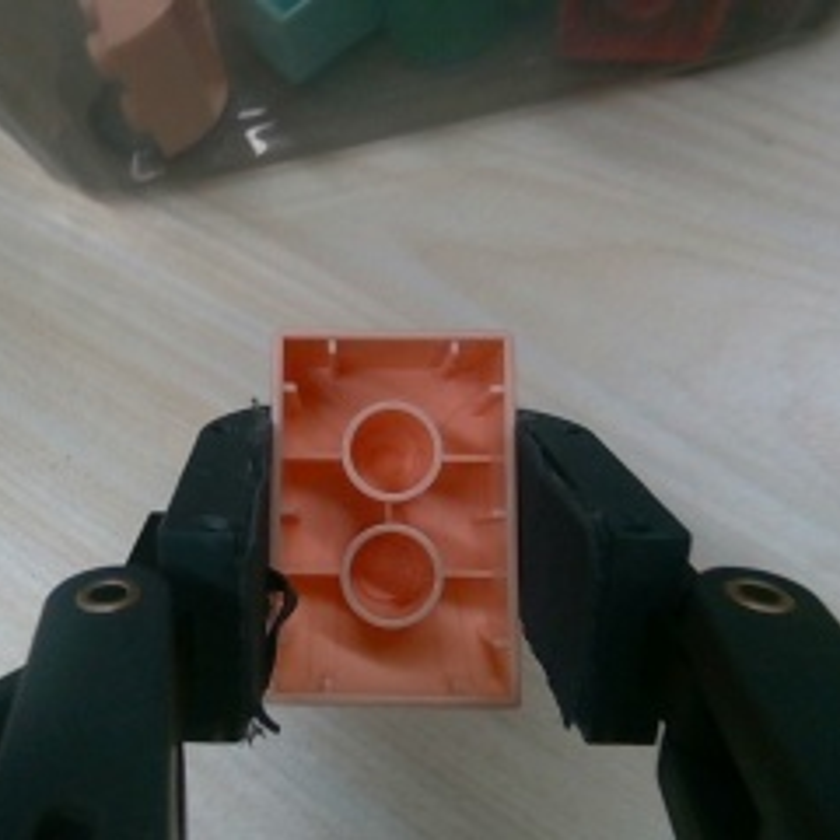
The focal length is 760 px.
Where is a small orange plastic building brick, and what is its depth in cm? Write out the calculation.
Pixel: (393, 407)
Edge pixels: (395, 337), (395, 701)
Apparent size = 701 - 337 = 364 px
True size ≈ 4.6 cm
Distance = focal length · true size / apparent size = 760 · 4.6 / 364 = 9.6 cm
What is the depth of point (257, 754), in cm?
13.8
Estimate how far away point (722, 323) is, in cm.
15.0
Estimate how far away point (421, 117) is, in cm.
17.1
